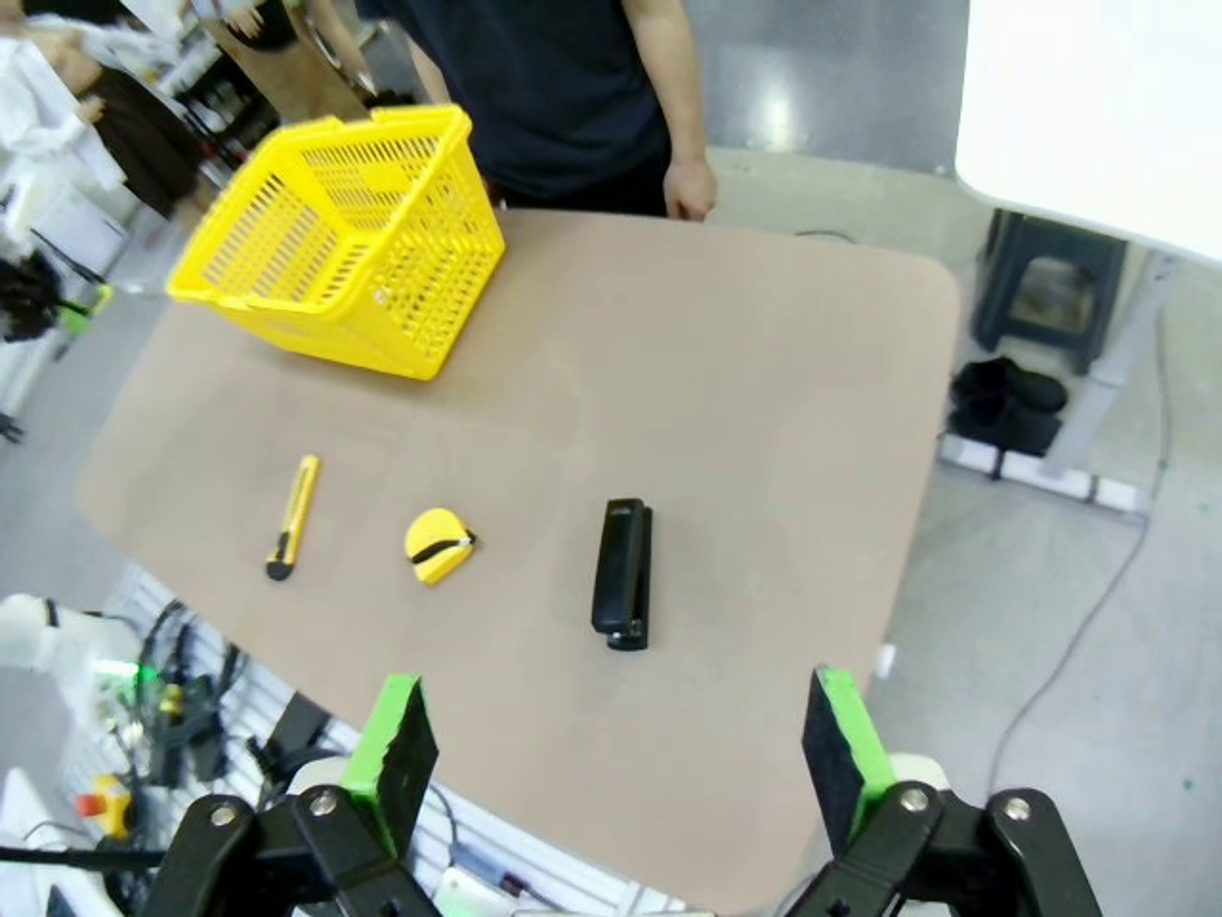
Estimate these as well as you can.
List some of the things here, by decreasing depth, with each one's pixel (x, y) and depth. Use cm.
1. black shoe: [1003, 421]; 133.4 cm
2. black shoe: [1037, 392]; 131.6 cm
3. gray plastic stool: [1012, 241]; 116.3 cm
4. yellow plastic basket: [237, 266]; 74.6 cm
5. yellow utility knife: [279, 566]; 68.2 cm
6. yellow tape measure: [438, 541]; 61.3 cm
7. white table: [1095, 115]; 60.5 cm
8. black stapler: [621, 585]; 51.9 cm

